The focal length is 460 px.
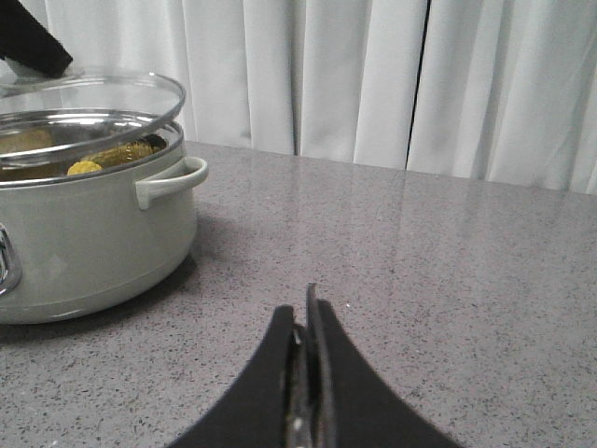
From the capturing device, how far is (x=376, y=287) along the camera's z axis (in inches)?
17.97

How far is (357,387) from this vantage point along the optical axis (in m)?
0.076

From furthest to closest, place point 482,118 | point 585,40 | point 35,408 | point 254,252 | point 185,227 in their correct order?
point 482,118 > point 585,40 > point 254,252 > point 185,227 > point 35,408

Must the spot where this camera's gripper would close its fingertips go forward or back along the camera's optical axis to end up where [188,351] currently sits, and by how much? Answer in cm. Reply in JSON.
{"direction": "forward", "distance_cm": 25.3}

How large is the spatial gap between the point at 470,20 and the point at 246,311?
525 millimetres

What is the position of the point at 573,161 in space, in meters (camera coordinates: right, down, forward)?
(0.413, -0.076, 0.690)

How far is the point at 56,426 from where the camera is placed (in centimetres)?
30.4

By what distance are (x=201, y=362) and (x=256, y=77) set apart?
0.562m

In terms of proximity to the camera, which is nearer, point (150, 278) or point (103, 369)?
point (103, 369)

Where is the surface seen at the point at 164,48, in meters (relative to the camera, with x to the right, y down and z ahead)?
(-0.240, -0.302, 0.845)

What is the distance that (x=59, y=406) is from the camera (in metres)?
0.318

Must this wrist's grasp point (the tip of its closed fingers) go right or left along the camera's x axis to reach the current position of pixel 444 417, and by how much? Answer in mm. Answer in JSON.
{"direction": "right", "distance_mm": 99}

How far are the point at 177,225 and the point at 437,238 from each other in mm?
310

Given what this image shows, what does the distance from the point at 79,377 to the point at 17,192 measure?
0.464ft

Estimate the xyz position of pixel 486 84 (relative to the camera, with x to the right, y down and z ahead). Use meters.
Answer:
(0.281, -0.190, 0.683)

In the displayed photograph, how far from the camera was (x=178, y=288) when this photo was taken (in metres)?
0.446

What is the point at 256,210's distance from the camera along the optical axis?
0.613 meters

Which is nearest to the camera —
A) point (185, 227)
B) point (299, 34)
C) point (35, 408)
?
point (35, 408)

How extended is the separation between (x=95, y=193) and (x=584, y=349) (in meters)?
0.412

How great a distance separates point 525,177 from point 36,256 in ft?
2.191

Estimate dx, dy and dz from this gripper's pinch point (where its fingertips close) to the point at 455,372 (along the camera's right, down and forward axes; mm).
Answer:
(120, 91, 239)

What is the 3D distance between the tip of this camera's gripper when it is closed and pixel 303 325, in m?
0.019

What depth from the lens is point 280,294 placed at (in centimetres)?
44.1

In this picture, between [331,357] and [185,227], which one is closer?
[331,357]

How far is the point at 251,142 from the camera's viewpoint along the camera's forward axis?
0.855 m

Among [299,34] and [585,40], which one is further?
[299,34]

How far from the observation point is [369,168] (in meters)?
0.776
